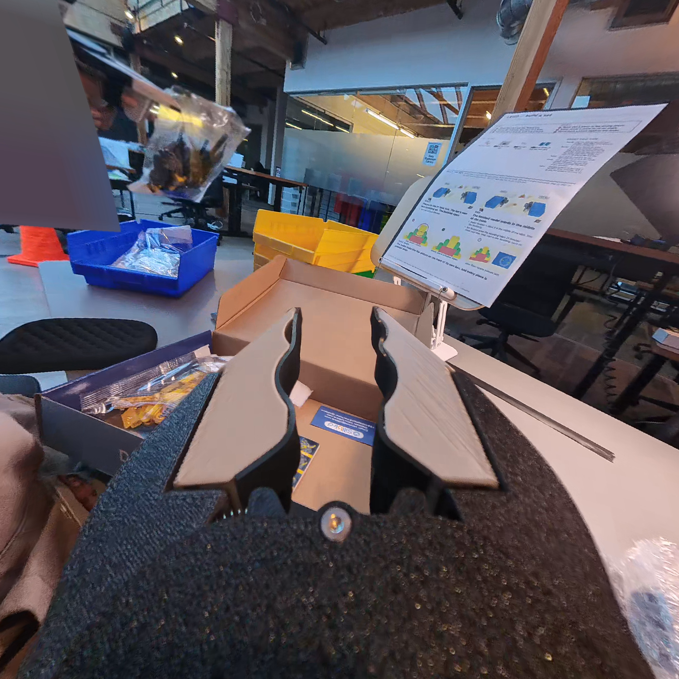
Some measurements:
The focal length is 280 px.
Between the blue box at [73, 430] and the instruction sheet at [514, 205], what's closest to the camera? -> The blue box.
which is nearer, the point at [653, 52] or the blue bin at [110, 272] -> The blue bin at [110, 272].
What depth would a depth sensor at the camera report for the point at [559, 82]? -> 2.90 m.
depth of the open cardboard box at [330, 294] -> 0.59 m.
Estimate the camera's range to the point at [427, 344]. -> 0.44 m.
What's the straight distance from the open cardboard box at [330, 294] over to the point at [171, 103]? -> 0.40 m.
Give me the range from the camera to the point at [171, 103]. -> 0.46 m.
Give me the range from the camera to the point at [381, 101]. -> 4.43 m.
